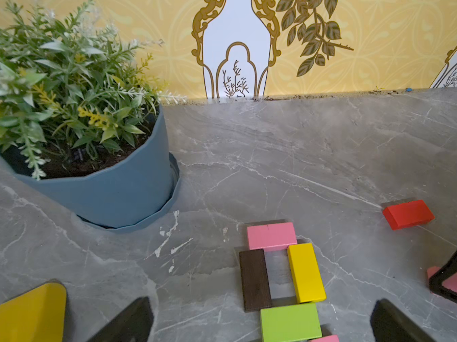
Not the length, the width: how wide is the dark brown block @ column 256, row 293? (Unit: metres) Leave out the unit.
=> 0.029
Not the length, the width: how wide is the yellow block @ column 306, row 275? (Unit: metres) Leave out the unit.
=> 0.032
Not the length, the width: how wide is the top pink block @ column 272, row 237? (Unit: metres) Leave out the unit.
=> 0.031
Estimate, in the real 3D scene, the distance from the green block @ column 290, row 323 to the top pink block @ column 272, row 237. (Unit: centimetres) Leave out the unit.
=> 8.8
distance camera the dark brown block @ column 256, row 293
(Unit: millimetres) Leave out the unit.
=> 244
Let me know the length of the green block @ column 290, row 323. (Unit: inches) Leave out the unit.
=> 2.3
